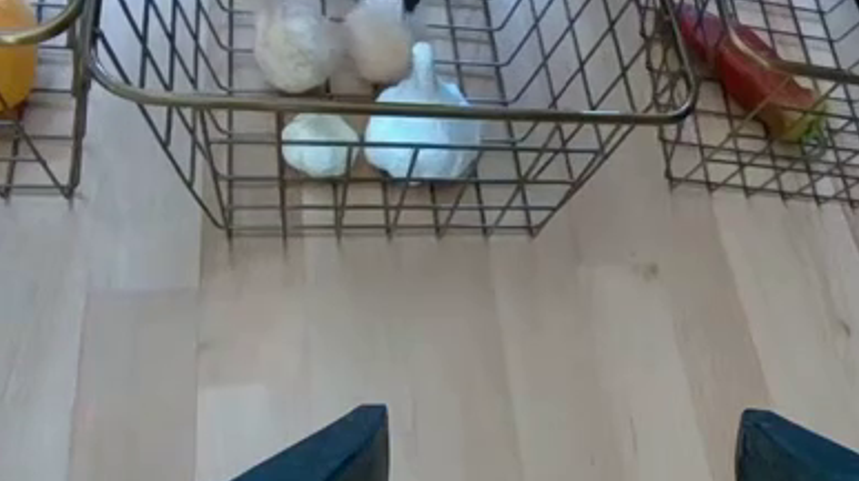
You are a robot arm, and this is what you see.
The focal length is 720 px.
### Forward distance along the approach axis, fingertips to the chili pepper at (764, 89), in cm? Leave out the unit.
35.5

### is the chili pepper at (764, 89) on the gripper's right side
Yes

